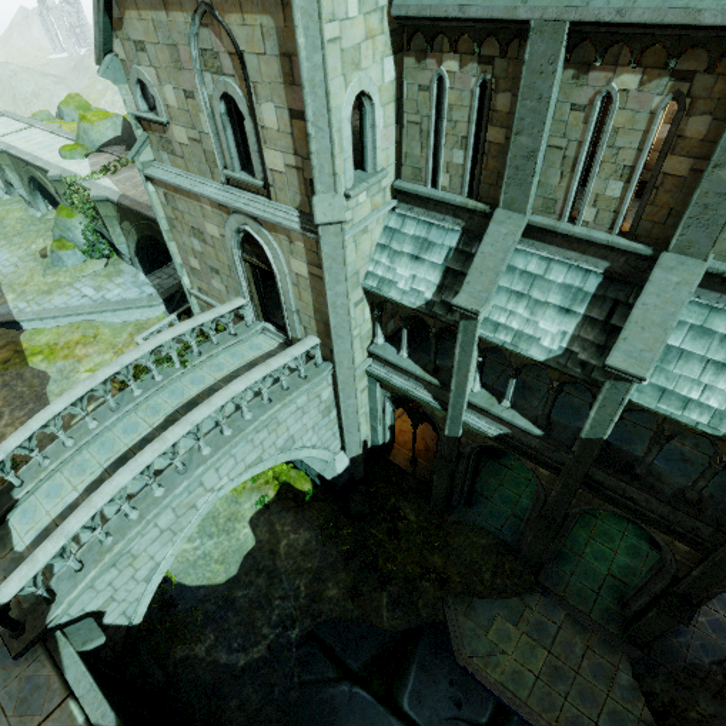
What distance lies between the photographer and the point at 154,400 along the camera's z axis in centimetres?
1241

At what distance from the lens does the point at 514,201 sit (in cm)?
967

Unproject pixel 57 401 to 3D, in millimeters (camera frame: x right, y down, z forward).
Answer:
(-7369, 924, 10571)

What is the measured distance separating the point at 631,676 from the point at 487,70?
15.9m

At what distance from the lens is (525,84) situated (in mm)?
8210

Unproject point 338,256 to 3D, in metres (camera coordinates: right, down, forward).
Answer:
(-0.58, -2.48, 10.44)

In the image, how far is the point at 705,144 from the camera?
7472 mm

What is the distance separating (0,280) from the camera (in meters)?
26.6

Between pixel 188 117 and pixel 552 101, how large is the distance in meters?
8.41

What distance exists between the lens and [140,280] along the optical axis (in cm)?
2588

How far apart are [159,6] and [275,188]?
447cm

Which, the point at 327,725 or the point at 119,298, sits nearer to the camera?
the point at 327,725

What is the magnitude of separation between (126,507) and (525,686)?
467 inches

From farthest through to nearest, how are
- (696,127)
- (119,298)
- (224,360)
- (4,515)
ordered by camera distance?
1. (119,298)
2. (224,360)
3. (4,515)
4. (696,127)

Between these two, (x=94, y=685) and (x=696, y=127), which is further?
(x=94, y=685)

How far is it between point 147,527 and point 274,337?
6738 millimetres

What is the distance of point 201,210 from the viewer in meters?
12.9

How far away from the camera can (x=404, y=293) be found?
1173 cm

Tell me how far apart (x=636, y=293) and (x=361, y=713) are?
13.1 metres

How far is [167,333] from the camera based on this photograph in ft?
40.2

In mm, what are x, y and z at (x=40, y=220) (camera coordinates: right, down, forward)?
(-23990, -10610, 32074)

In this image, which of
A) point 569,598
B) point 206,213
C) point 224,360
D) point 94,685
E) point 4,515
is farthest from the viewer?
point 569,598

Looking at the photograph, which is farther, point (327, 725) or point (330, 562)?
point (330, 562)
